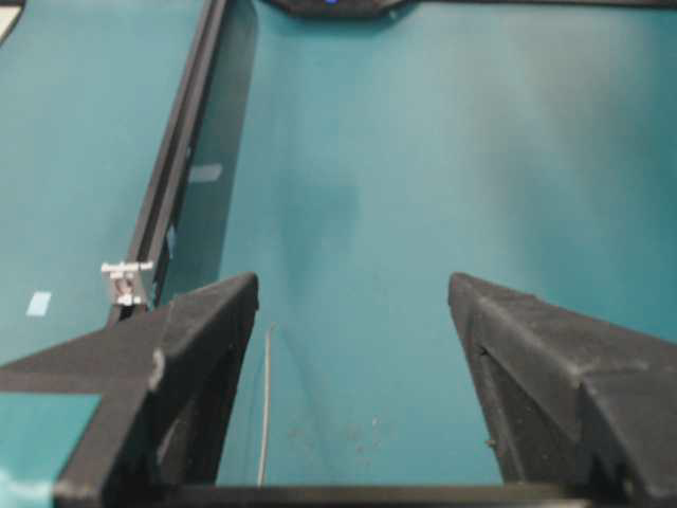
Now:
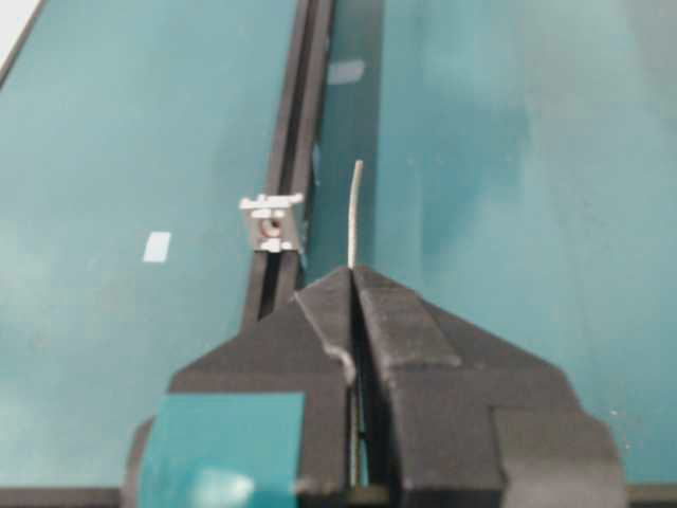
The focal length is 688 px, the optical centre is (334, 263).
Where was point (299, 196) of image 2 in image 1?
[152, 263]
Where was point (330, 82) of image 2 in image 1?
[191, 180]
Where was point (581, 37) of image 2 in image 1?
[389, 156]
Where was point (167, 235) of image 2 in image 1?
[48, 294]
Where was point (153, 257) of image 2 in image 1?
[35, 311]
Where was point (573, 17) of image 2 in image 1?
[385, 141]
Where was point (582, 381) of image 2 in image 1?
[354, 404]
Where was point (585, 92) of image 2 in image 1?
[386, 197]
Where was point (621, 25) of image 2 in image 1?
[419, 149]
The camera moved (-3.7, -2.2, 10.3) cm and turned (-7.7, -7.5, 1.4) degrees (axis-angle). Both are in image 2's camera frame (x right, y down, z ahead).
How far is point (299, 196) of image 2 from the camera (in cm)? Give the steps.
Match in image 1: (152, 263)
Lens distortion: small
With the camera's turn undone = (152, 263) rotated by (7.7, 7.5, -1.4) degrees = (244, 174)
Disparity in x = 244 - 299 = -55 px
Pixels from centre = 244 - 334 = -90 px
Depth = (focal length * move right - pixels from centre * move ahead) / disparity = (688 * (-3.7) - (-90) * 10.3) / (-55) = (-2545.6 - (-927)) / (-55) = -1618.6 / (-55) = 29.4 cm
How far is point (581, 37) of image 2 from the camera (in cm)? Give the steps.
Match in image 1: (389, 156)
Lens distortion: small
With the camera's turn undone = (389, 156) rotated by (7.7, 7.5, -1.4) degrees = (480, 53)
Disparity in x = 480 - 581 = -101 px
Pixels from centre = 480 - 334 = 146 px
Depth = (focal length * move right - pixels from centre * move ahead) / disparity = (688 * (-3.7) - 146 * 10.3) / (-101) = (-2545.6 - 1503.8) / (-101) = -4049.4 / (-101) = 40.1 cm
